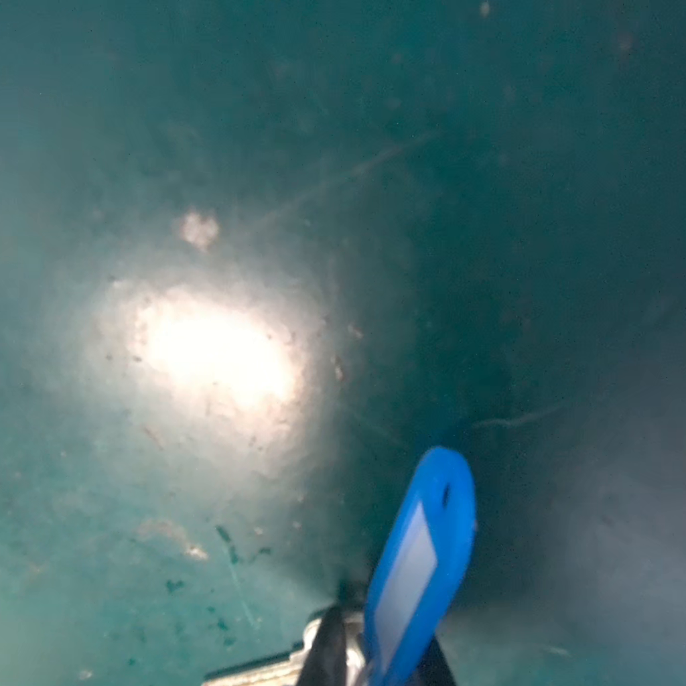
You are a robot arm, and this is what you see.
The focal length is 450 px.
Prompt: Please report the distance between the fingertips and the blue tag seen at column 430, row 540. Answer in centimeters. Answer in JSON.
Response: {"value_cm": 3.8}

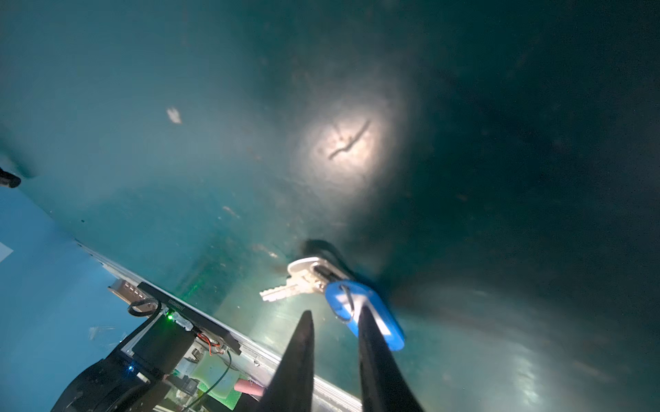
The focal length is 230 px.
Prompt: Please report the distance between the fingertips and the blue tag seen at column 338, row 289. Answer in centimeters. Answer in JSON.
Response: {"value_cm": 1.8}

